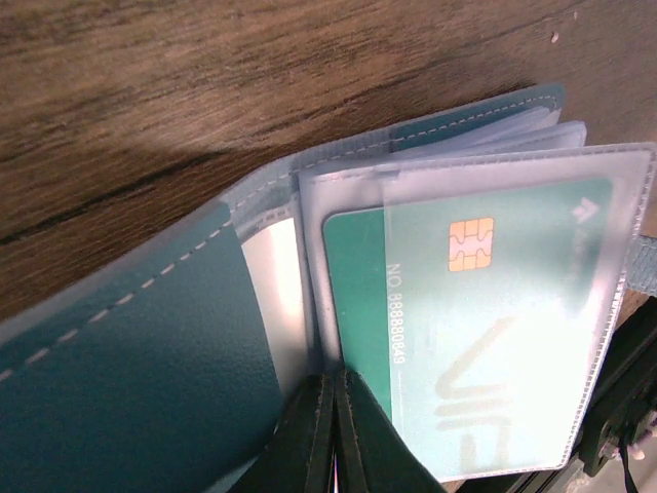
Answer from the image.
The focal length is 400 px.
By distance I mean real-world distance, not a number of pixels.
the spot at pixel (x=188, y=417) to the spot at pixel (x=321, y=125) dist	5.5 centimeters
the spot at pixel (x=443, y=80) to the spot at pixel (x=623, y=388) dist	26.2 centimeters
the spot at pixel (x=349, y=451) to the spot at pixel (x=154, y=158) dist	5.4 centimeters
the spot at pixel (x=427, y=445) vs the spot at pixel (x=321, y=125) closest	the spot at pixel (x=321, y=125)
